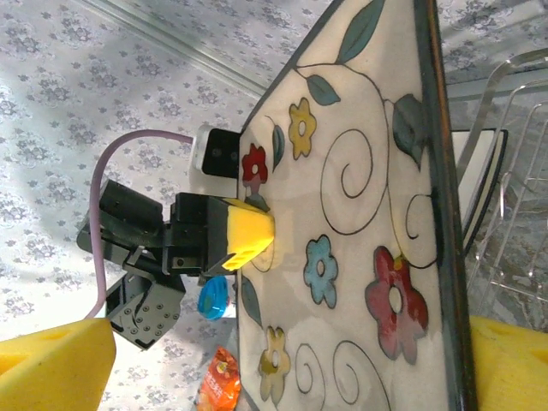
Looking at the spot at pixel column 151, row 227 and the spot at pixel column 216, row 279, the one further back is the spot at pixel column 216, row 279.
Measured from the camera, the farther of the spot at pixel column 134, row 98 and the spot at pixel column 432, row 153 is the spot at pixel column 134, row 98.
The Euclidean distance from the spot at pixel column 360, row 58 to the spot at pixel column 369, row 20 measures 0.5 inches.
